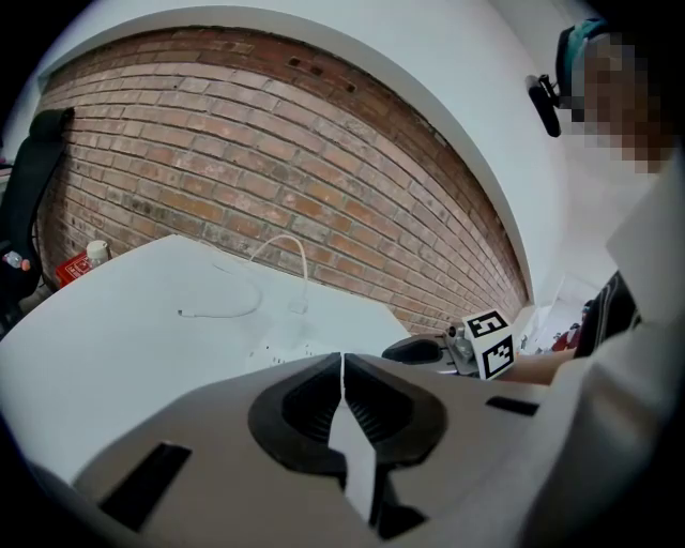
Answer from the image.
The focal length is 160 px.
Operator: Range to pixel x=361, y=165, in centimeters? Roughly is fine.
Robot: 44
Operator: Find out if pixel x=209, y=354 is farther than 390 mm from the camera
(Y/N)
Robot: N.
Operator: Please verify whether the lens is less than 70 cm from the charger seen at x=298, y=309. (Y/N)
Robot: Y.
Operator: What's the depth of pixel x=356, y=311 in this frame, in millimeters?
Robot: 494
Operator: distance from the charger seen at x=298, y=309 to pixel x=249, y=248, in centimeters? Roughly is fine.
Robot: 26
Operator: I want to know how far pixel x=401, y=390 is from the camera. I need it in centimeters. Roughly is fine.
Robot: 6
